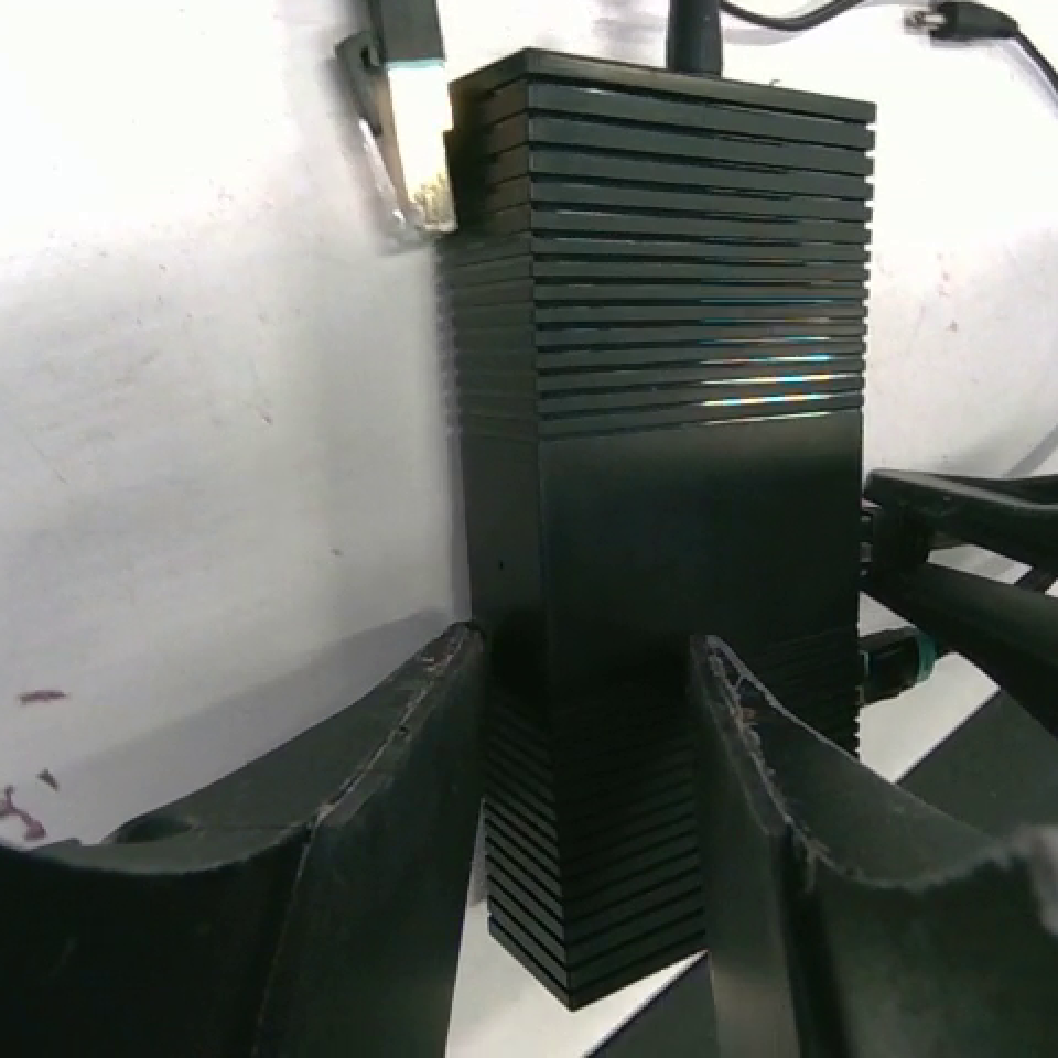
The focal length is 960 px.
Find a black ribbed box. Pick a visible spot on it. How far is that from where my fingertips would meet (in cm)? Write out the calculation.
Where the fingertips would meet: pixel (587, 649), depth: about 14.9 cm
Black ribbed box: pixel (655, 252), depth: about 13.8 cm
Forward = object depth - fingertip depth = 13.8 - 14.9 = -1.1 cm
Right of the fingertips: about 1.0 cm
Down from the fingertips: about -5.9 cm
Distance = sqrt(forward^2 + right^2 + down^2) = sqrt((-1.1)^2 + 1.0^2 + (-5.9)^2) = 6.1 cm
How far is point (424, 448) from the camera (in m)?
0.15
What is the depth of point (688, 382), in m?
0.14
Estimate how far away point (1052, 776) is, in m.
0.31
